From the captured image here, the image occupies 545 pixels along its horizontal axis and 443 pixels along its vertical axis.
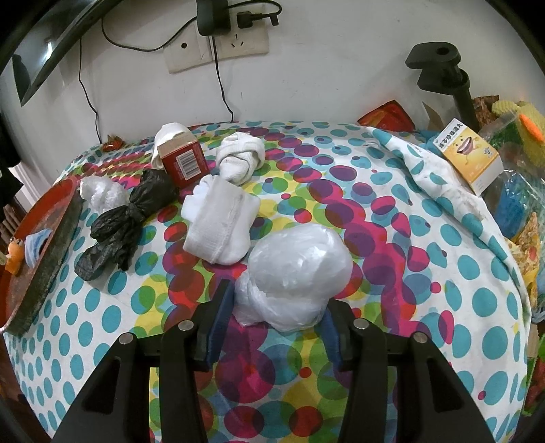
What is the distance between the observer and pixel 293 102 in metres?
0.273

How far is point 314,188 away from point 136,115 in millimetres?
395

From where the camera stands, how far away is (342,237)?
0.485 feet

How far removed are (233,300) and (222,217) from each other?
0.165 feet

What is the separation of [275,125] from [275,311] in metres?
0.273

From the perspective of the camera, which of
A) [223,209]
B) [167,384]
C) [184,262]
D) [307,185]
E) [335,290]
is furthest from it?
[307,185]

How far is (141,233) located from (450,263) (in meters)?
0.272

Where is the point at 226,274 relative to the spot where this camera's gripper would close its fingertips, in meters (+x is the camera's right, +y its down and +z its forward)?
(-0.032, -0.007, 0.009)

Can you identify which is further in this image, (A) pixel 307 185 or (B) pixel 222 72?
(B) pixel 222 72

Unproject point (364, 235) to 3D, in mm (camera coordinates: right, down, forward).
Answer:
(70, 4, 146)

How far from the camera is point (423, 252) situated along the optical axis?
12.9 centimetres

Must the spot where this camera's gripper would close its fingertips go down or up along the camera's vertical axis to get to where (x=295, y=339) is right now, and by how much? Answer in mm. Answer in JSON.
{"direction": "down", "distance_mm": 25}

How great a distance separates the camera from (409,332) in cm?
9.6

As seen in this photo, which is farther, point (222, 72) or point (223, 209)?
point (222, 72)

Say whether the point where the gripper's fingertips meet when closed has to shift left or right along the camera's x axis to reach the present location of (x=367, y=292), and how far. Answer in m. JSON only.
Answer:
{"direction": "right", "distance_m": 0.058}

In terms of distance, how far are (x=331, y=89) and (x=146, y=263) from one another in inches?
12.42

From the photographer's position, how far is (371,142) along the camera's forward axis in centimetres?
23.4

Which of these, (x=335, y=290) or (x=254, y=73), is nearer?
(x=335, y=290)

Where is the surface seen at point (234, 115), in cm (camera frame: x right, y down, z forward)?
(-6.1, -19.1, 30.6)

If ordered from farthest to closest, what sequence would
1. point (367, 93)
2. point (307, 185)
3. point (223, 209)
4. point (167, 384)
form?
point (367, 93), point (307, 185), point (223, 209), point (167, 384)

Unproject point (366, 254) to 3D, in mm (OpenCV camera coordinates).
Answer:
(66, 16, 135)

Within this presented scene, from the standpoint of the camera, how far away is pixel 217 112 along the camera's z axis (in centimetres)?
30.4

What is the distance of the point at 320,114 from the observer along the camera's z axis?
281 millimetres

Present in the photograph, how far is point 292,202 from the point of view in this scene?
0.176m

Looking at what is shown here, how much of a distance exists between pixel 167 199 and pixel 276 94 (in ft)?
0.730

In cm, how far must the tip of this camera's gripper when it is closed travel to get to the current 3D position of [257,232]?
4.8

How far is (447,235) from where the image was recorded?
0.134m
